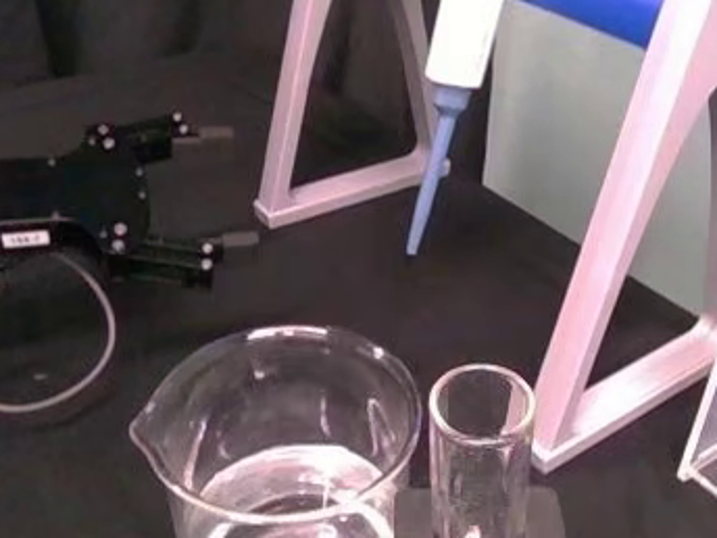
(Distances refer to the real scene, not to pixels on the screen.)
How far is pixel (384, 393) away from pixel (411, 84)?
About 363 mm.
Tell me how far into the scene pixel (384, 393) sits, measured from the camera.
I'd estimate 316 mm.
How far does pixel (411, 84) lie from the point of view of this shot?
625 mm or so.
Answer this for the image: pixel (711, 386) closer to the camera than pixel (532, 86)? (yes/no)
Yes.
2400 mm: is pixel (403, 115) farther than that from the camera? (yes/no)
No.
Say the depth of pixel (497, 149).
It's 1067 mm away.
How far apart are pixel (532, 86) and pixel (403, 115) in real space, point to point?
Roughly 159 mm.
